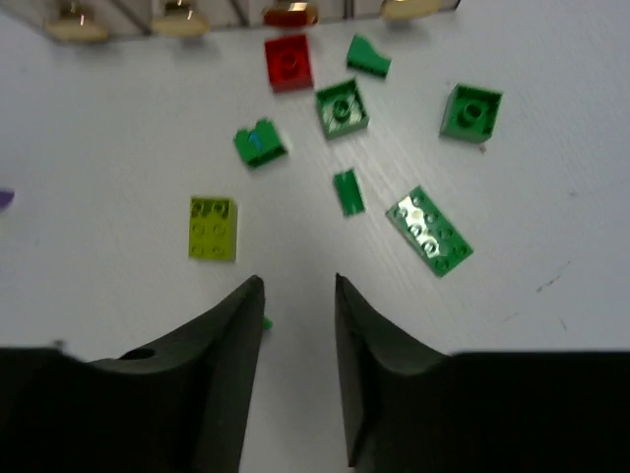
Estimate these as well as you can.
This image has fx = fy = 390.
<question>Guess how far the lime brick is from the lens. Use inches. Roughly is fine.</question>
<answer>That's 11 in.</answer>
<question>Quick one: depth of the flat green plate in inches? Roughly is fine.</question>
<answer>Approximately 11 in.</answer>
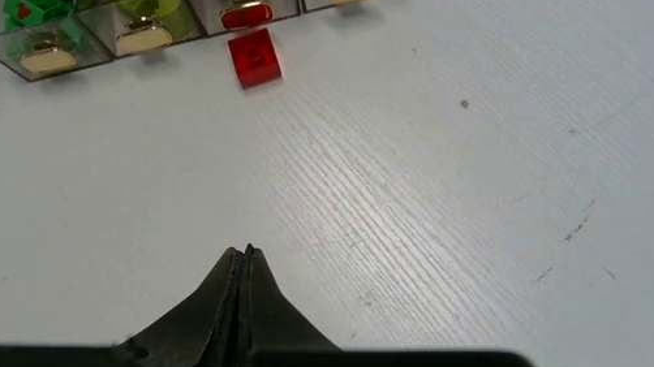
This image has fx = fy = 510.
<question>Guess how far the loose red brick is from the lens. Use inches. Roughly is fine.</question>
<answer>That's 15 in.</answer>
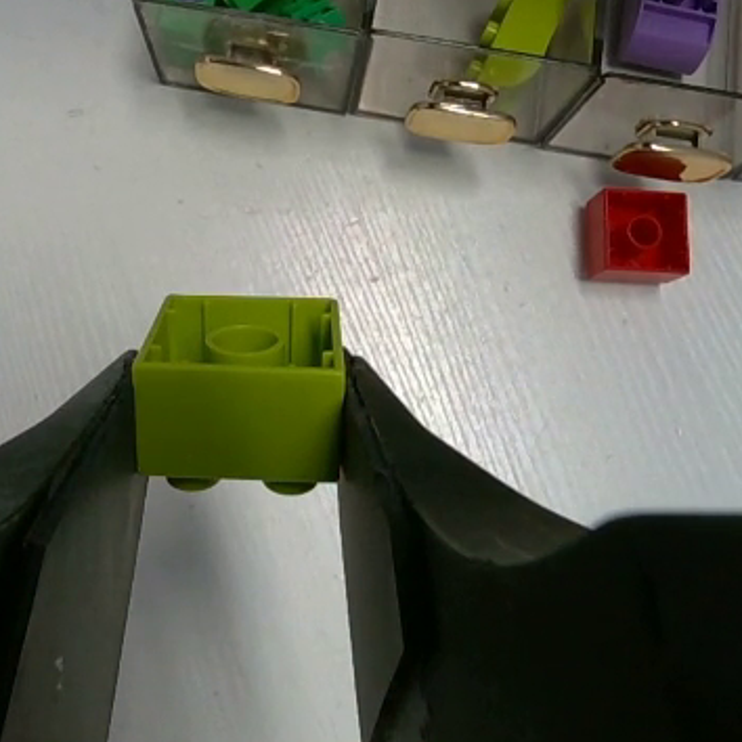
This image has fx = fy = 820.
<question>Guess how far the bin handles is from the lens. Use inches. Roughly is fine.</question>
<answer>That's 11 in.</answer>
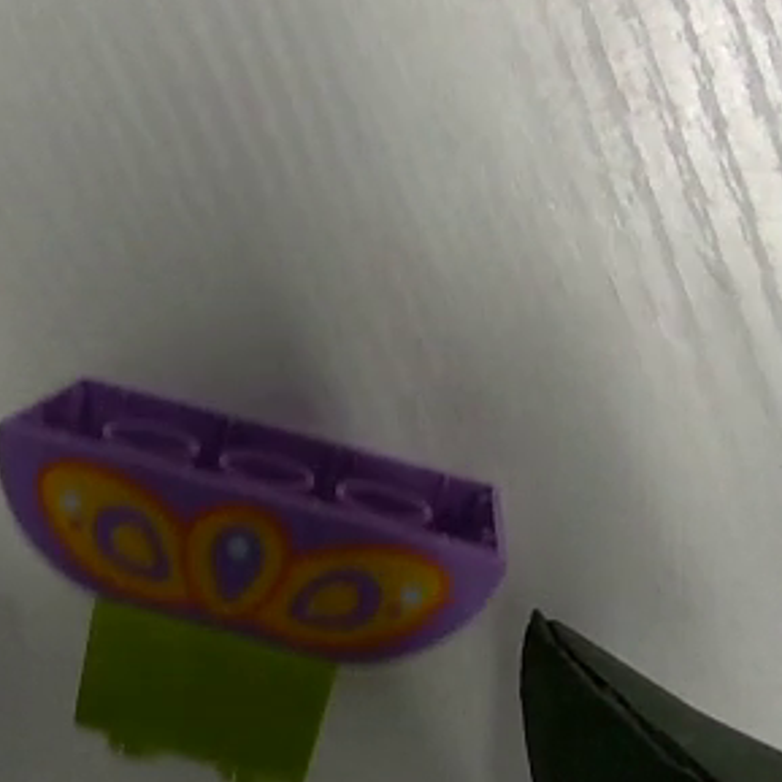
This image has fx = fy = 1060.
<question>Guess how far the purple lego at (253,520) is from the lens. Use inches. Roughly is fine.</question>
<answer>That's 5 in.</answer>
